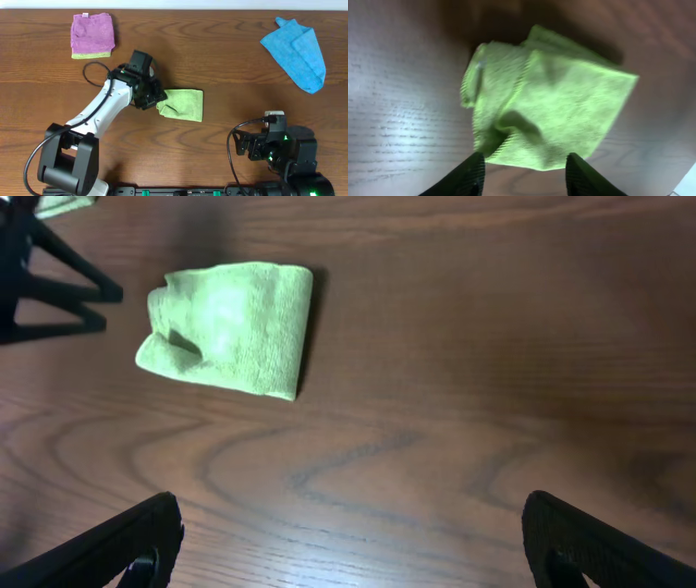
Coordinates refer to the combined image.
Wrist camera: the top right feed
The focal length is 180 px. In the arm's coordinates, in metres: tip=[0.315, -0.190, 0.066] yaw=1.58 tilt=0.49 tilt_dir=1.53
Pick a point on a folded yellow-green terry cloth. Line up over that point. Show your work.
Folded yellow-green terry cloth: pixel (549, 103)
Going straight down, the gripper lands at: (493, 117)
Error right in the picture ≈ 0.045 m
Error up in the picture ≈ 0.005 m
Picture right, in the arm's axes = (cos(yaw), sin(yaw)) = (cos(1.58), sin(1.58)) = (-0.009, 1.000)
Picture up, in the arm's axes = (-sin(yaw), cos(yaw)) = (-1.000, -0.009)
Move = error right × picture right + error up × picture up = 0.045 × (-0.009, 1.000) + 0.005 × (-1.000, -0.009) = (-0.005, 0.045) m
Target = tip + move = (0.315, -0.190) + (-0.005, 0.045) = (0.310, -0.145) m
Length of the move = √((-0.005)² + 0.045²) = 0.045 m
Lined up already (within 0.02 m)? 0.045 ≥ 0.02, so no
